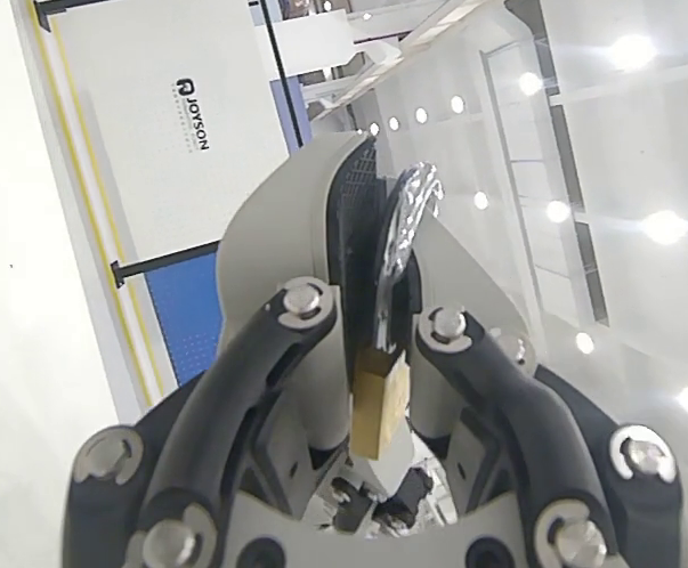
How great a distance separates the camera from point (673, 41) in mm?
4034

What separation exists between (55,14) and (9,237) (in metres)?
2.979

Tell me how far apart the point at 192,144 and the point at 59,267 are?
8.702 ft

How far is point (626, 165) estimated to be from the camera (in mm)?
5003

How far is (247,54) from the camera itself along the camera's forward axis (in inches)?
117.36

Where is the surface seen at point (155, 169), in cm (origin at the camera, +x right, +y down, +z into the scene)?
(-105.4, -63.8, 306.4)

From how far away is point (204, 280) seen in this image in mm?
3248

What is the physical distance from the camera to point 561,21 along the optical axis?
4.984 metres

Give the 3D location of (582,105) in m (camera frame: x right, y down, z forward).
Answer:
(2.434, -1.793, 5.185)

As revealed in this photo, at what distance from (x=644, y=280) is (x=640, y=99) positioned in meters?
1.864

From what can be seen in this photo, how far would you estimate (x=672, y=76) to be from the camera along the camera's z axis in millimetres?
4171

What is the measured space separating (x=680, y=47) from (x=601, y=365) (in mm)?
3827

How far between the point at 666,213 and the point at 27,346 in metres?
5.453

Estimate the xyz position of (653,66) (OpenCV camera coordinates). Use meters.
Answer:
(2.699, -1.861, 4.296)

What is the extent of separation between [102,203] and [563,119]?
4.643 metres

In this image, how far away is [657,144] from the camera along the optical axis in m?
4.575

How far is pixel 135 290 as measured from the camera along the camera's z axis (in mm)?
3201

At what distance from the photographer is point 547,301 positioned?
22.919 feet

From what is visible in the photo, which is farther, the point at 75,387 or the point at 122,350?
the point at 122,350
